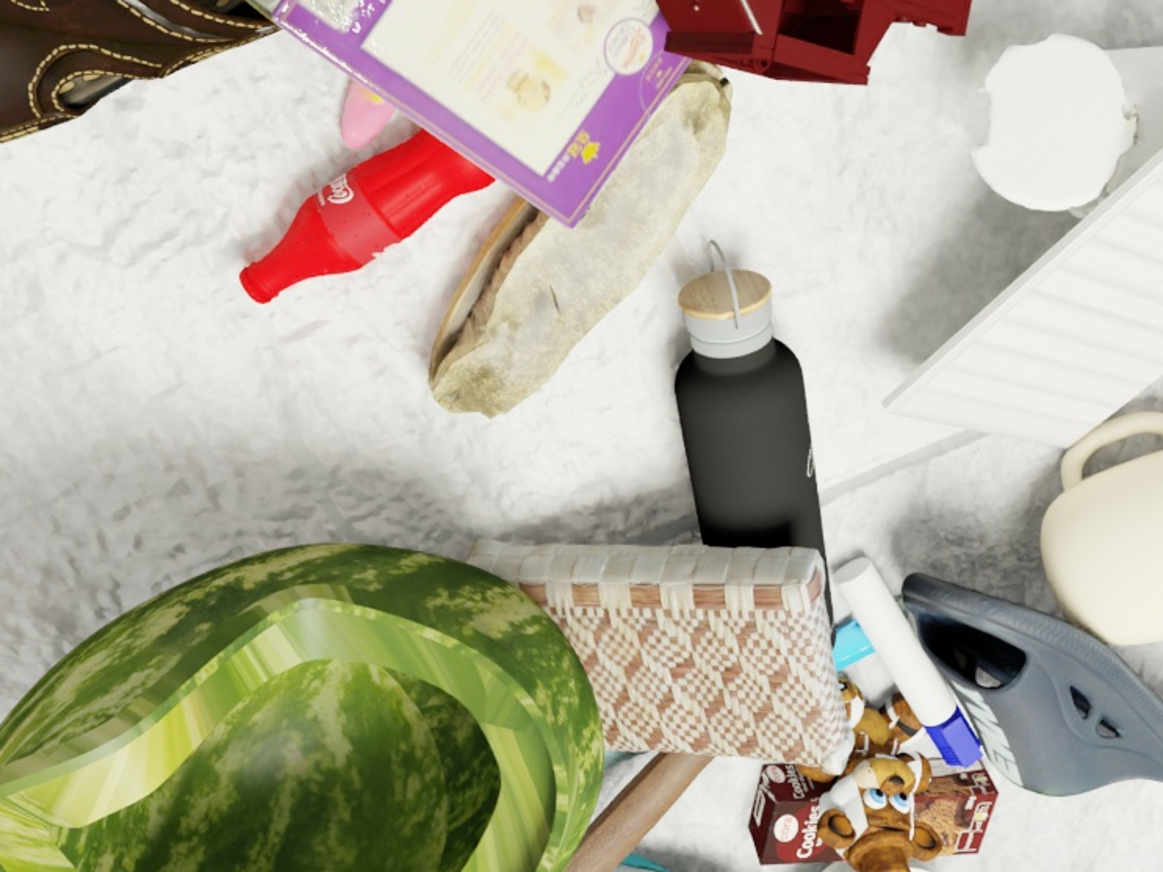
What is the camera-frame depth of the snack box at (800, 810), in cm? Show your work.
Edges: (751, 814), (992, 816)
Physical size across the view ≈ 14.5 cm
Apparent size = √((992 - 751)² + (816 - 814)²) = 241 px
Focal length ≈ 1440 px
Distance from the camera = focal length × physical size / apparent size = 1440 × 14.5 / 241 = 86.6 cm
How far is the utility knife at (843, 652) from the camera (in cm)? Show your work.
Edges: (606, 766), (859, 622)
Physical size across the view ≈ 16.3 cm
Apparent size = √((859 - 606)² + (766 - 622)²) = 291 px
Distance from the camera = focal length × physical size / apparent size = 1440 × 16.3 / 291 = 80.7 cm
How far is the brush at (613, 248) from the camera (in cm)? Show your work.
Edges: (729, 82), (434, 400)
Physical size across the view ≈ 18.8 cm
Apparent size = √((729 - 434)² + (400 - 82)²) = 434 px
Distance from the camera = focal length × physical size / apparent size = 1440 × 18.8 / 434 = 62.4 cm
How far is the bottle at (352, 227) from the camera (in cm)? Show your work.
Edges: (244, 289), (458, 152)
Physical size across the view ≈ 10.6 cm
Apparent size = √((458 - 244)² + (289 - 152)²) = 254 px
Distance from the camera = focal length × physical size / apparent size = 1440 × 10.6 / 254 = 60.1 cm
